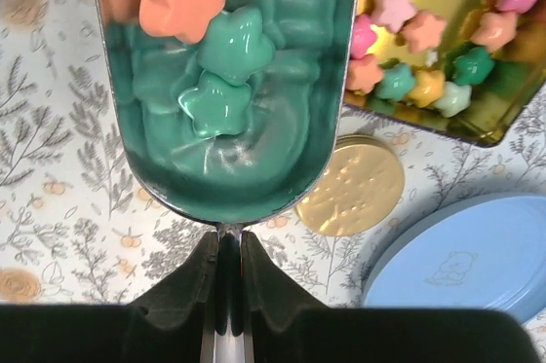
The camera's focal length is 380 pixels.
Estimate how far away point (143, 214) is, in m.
0.285
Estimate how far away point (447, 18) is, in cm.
22.5
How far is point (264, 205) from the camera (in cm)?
11.4
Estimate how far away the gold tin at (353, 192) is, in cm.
29.1
